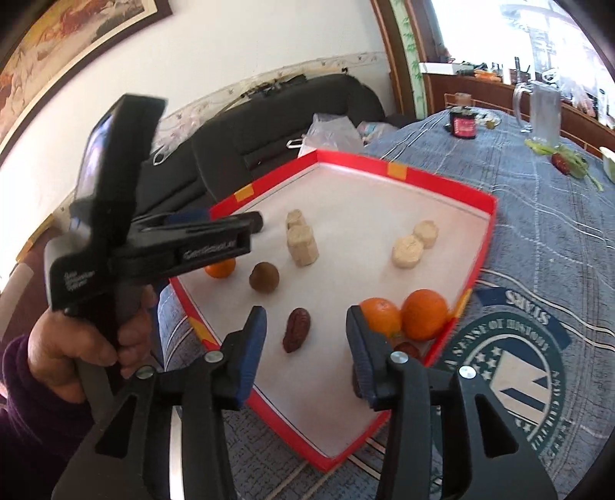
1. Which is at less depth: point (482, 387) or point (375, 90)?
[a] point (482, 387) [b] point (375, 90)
[a]
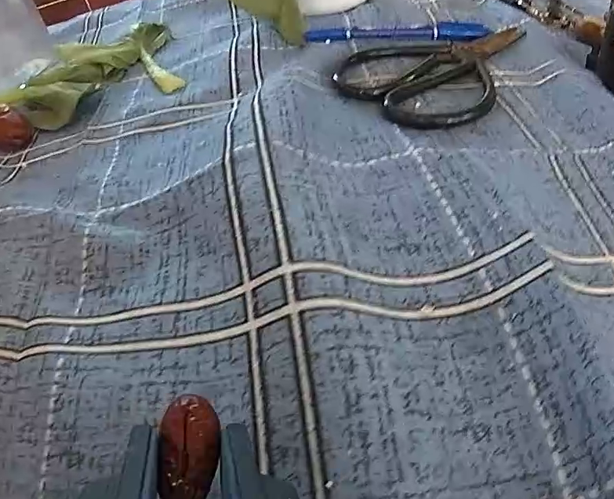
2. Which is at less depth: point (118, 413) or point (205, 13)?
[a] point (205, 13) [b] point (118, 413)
[b]
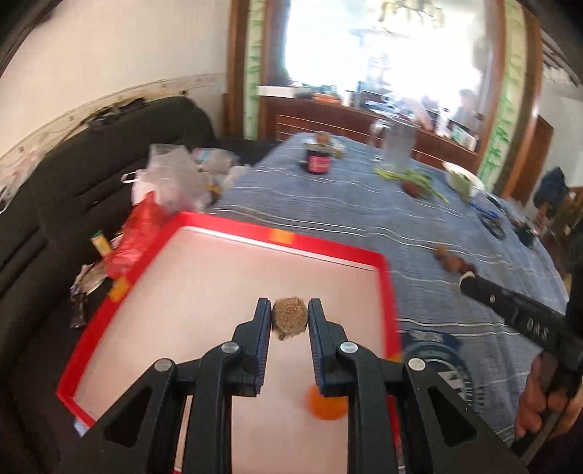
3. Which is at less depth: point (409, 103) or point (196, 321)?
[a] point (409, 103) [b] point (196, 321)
[b]
